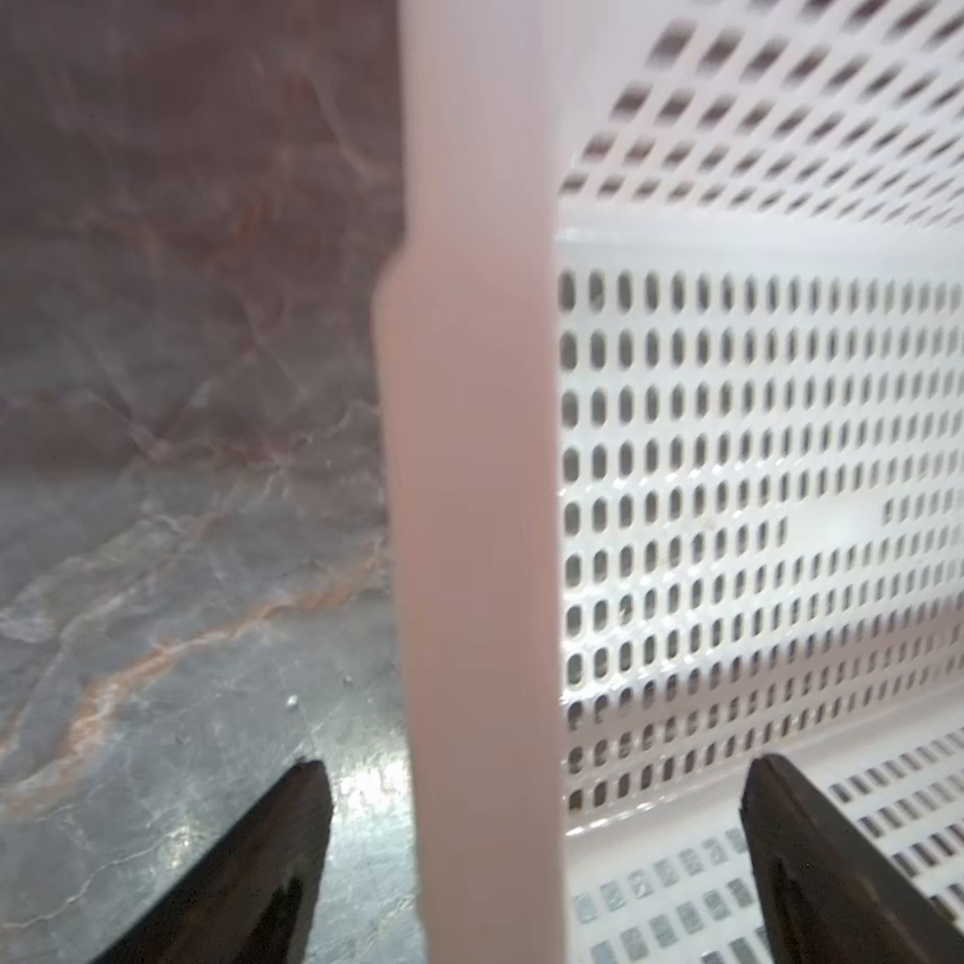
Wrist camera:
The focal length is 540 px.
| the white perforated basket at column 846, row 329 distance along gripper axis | 13.4 centimetres |
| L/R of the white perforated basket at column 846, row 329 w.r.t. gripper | Right |
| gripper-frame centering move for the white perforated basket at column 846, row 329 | Right 11.1 centimetres and up 4.5 centimetres |
